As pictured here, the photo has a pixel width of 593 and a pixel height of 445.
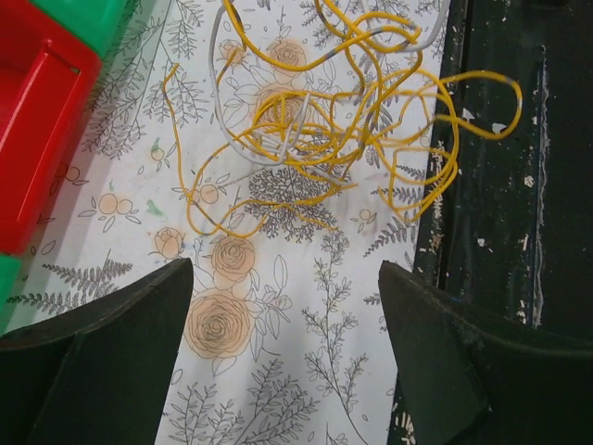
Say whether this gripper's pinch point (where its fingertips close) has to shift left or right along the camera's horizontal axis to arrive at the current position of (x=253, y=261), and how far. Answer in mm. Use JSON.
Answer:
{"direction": "left", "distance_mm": 21}

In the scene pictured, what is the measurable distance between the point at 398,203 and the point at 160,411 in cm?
19.0

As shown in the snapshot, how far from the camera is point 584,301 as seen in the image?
249mm

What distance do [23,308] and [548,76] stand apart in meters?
0.40

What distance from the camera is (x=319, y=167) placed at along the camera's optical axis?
24.4 centimetres

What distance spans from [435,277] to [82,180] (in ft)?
0.78

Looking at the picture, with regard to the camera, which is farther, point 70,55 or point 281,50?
point 281,50

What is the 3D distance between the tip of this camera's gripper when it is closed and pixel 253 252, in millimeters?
79

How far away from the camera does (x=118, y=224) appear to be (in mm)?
218

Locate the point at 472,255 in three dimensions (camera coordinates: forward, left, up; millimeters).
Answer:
(251, -127, -20)

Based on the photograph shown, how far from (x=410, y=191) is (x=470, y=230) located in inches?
2.05

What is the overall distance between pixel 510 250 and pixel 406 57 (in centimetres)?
16.1

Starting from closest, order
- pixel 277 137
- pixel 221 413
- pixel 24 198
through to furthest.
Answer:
pixel 24 198 → pixel 221 413 → pixel 277 137

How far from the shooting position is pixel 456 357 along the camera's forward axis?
82 mm

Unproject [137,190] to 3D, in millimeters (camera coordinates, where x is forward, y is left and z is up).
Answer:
(224, 94, 22)

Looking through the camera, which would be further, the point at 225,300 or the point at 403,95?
the point at 403,95

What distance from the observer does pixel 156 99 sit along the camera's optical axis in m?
0.24

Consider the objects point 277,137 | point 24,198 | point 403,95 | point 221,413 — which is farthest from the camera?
point 403,95

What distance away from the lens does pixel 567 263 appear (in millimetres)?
253

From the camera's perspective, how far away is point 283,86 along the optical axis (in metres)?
0.25

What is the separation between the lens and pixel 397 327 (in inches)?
4.96

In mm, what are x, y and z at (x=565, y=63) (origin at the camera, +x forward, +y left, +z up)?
(293, -226, 132)

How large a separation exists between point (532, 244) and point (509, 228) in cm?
1.9

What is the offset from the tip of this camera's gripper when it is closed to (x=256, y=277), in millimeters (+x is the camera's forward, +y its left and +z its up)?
(73, 19, -14)

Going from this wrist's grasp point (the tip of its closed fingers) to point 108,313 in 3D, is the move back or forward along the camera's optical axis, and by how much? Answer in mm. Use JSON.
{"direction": "back", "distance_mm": 62}

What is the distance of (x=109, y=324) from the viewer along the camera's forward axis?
82 mm
